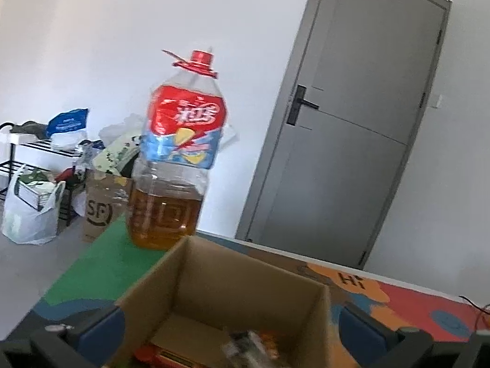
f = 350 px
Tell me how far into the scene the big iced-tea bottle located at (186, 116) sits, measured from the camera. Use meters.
0.438 m.
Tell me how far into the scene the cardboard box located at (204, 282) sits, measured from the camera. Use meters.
0.356 m.
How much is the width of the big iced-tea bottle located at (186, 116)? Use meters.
0.103 m.
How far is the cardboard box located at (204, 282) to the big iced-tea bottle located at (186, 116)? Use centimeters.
22.1 cm.
